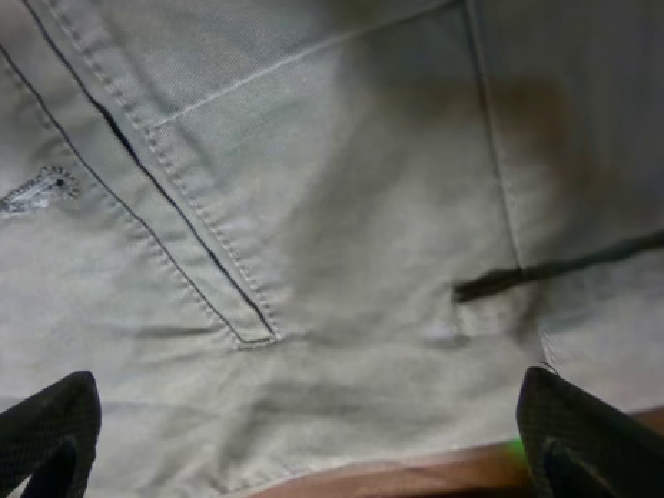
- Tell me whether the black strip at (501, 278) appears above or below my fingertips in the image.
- The black strip at (501, 278) appears above the fingertips in the image.
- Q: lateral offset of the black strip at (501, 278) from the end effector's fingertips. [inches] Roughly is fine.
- It comes to 2 inches right.
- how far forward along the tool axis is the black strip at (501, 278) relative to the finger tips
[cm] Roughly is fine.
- 3 centimeters ahead.
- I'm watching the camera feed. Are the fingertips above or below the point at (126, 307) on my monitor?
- In the picture, the fingertips are below the point at (126, 307).
